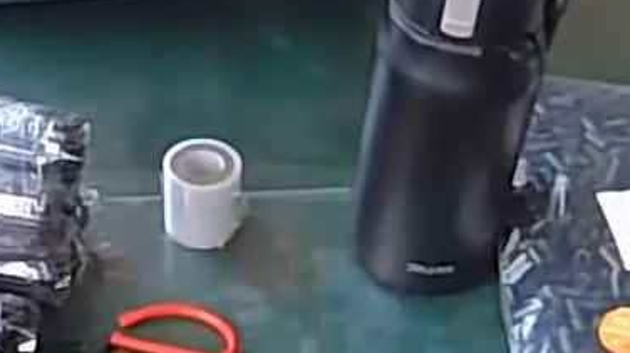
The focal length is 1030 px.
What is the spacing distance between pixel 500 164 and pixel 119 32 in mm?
363

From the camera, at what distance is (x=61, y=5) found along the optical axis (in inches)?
32.89

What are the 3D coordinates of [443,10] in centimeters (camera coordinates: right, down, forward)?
(6.1, -7.9, 49.6)

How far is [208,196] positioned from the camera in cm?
62.9

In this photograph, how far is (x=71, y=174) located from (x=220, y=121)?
0.787 ft

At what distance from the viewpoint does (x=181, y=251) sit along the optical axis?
66.9 cm

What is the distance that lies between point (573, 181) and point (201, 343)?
0.252 meters

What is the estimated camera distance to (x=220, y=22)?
82.6 centimetres

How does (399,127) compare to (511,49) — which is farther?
(399,127)

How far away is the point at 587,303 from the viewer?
1.940 ft

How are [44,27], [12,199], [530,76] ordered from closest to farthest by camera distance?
[12,199] < [530,76] < [44,27]

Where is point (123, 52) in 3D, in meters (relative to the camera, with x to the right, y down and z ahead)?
(-0.151, -0.098, 0.805)

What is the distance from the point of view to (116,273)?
2.064 feet

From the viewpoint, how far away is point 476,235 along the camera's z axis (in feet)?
2.037

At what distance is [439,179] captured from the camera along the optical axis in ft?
1.929

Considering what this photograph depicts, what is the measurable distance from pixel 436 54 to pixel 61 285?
9.72 inches

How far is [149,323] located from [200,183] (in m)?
0.092

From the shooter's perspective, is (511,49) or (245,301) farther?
(245,301)

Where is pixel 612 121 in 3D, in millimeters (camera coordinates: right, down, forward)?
(194, -36, 688)

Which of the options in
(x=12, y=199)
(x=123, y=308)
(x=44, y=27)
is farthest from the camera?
(x=44, y=27)

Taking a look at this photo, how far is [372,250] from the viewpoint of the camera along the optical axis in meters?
0.643

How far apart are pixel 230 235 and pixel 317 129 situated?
0.138 m

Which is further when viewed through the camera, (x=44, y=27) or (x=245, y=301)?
(x=44, y=27)
